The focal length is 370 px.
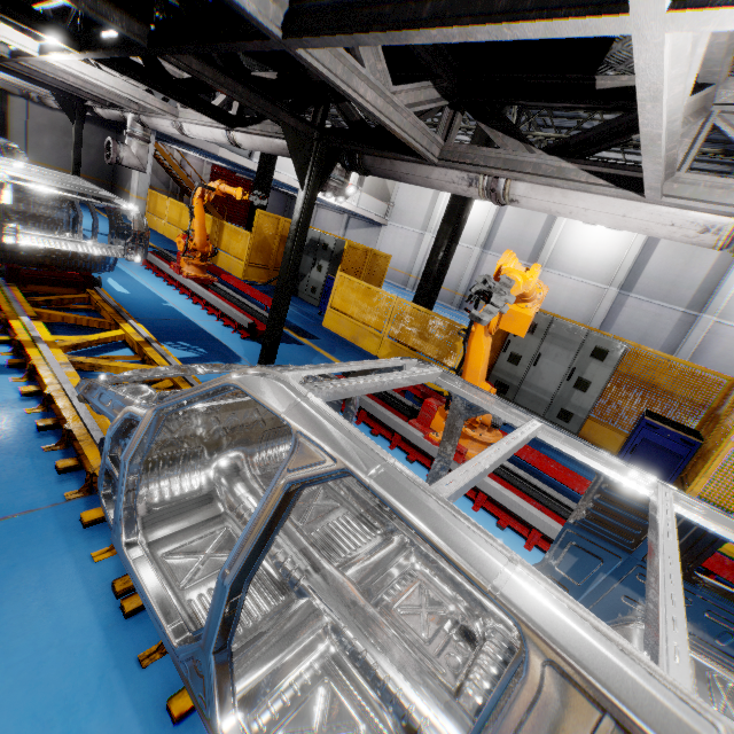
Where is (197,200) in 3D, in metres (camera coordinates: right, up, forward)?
(-3.60, 3.55, 7.80)

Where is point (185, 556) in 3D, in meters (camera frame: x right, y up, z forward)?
(-1.14, -1.19, 2.30)

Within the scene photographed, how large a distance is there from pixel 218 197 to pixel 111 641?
26.4 feet

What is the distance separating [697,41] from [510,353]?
6.88 metres

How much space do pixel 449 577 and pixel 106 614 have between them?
2208 millimetres

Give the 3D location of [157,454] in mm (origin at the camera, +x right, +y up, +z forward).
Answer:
(-1392, -584, 2441)

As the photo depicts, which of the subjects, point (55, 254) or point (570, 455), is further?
point (55, 254)

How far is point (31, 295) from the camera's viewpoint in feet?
19.3

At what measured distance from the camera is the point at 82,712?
1.77 metres

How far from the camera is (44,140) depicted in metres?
15.6

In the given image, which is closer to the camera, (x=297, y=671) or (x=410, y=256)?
(x=297, y=671)

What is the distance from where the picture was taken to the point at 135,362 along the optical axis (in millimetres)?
4961

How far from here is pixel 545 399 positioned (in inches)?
306

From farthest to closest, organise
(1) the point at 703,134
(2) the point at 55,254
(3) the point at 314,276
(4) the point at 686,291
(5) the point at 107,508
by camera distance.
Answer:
(4) the point at 686,291
(3) the point at 314,276
(2) the point at 55,254
(1) the point at 703,134
(5) the point at 107,508

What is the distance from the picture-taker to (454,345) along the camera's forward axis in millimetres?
7590

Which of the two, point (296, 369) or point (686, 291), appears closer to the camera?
point (296, 369)

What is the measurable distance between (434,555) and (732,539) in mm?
1744

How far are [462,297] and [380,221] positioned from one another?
8.57 meters

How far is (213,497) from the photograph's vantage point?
2.74m

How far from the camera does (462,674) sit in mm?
2160

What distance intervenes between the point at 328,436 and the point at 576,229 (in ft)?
77.2

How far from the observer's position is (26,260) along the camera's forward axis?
578 cm

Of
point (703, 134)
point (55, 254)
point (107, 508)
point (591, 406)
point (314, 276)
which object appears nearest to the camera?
point (107, 508)
